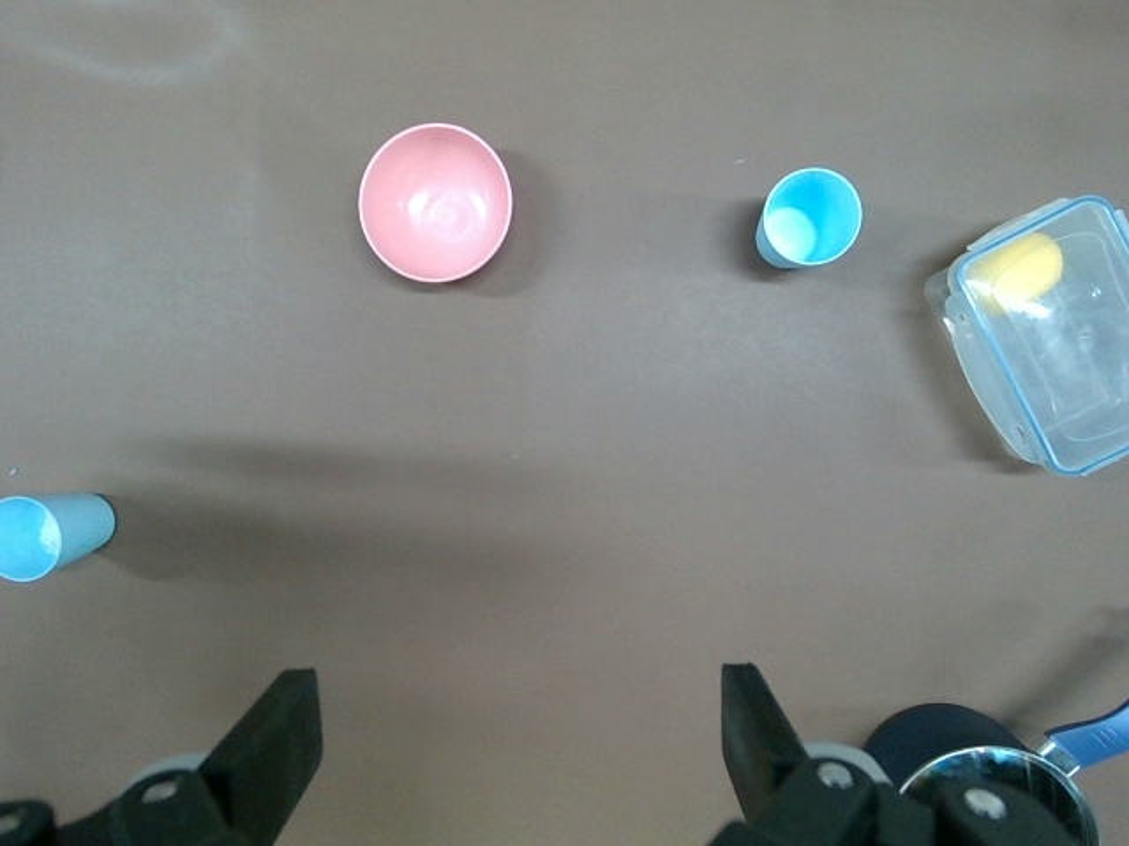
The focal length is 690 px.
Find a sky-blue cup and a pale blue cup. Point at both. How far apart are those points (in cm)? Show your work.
Sky-blue cup: pixel (808, 224), depth ≈ 60.2 cm
Pale blue cup: pixel (53, 529), depth ≈ 59.0 cm
Difference across the image ≈ 71.5 cm
Depth difference = 60.2 − 59.0 = 1.2 cm
Total distance = √(difference across the image² + depth difference²) = √(71.5² + 1.2²) = 71.5 cm
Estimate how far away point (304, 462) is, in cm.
65.5
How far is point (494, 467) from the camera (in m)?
0.643
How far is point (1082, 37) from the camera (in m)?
0.579
